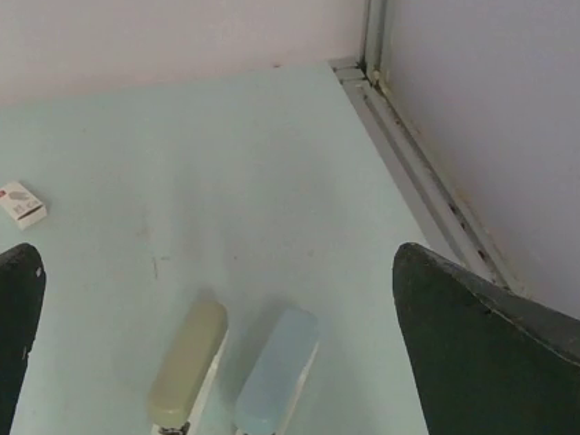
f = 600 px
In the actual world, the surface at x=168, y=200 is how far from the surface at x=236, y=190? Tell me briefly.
They're about 6.8 centimeters apart.
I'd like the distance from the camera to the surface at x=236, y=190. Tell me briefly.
Maybe 59.1 centimeters.
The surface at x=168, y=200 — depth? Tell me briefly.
I'd estimate 58.0 centimeters.
